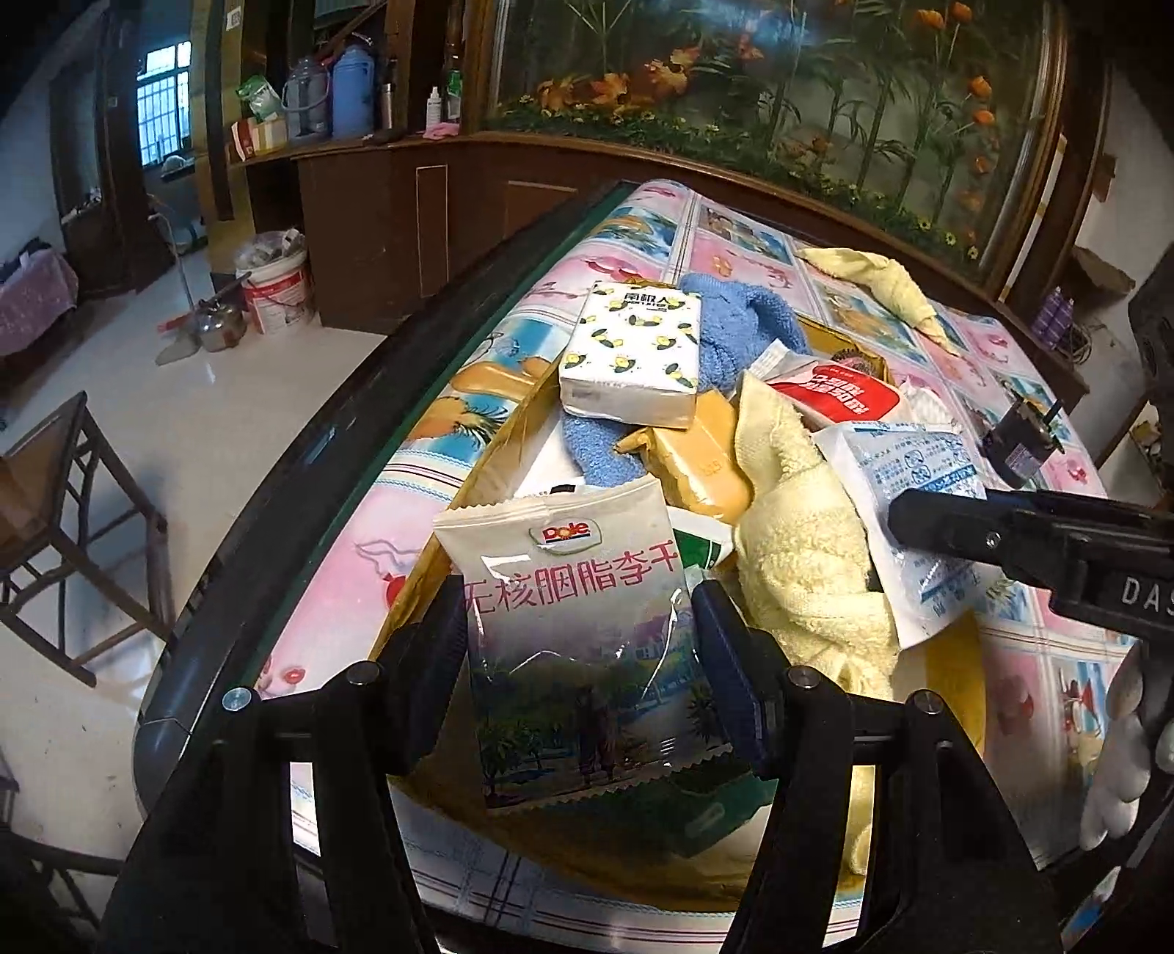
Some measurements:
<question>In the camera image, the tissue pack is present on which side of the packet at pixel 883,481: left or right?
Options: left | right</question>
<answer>left</answer>
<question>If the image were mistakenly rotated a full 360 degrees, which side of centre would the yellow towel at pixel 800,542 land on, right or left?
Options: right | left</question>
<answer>right</answer>
